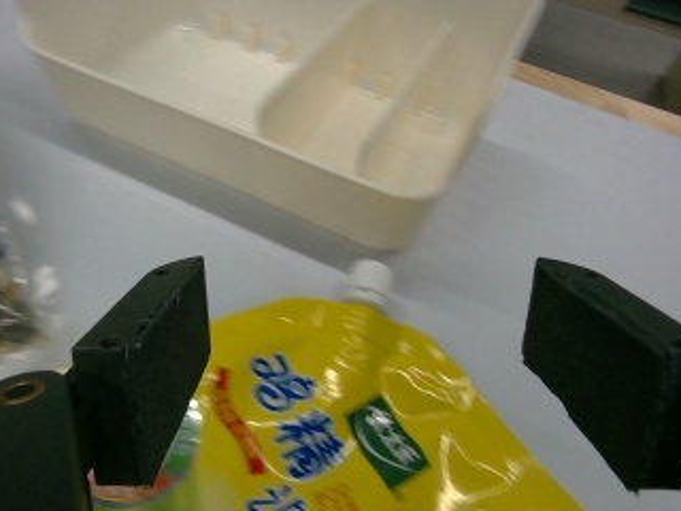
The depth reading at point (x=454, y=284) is 23.0 cm.
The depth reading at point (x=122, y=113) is 22.4 cm.
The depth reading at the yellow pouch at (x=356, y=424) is 17.1 cm.
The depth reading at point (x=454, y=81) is 28.1 cm.
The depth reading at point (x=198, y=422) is 15.7 cm.
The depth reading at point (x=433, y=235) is 24.7 cm.
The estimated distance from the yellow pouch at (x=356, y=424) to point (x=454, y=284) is 9.1 cm.
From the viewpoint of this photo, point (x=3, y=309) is 18.7 cm away.
